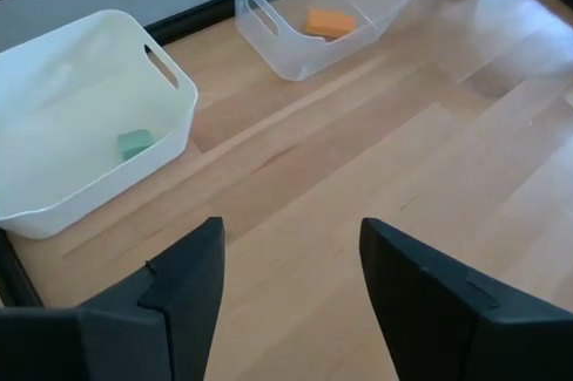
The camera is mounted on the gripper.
Query: the orange block near (330, 21) less than 20 cm from the end effector fingertips
(Y/N)
Result: N
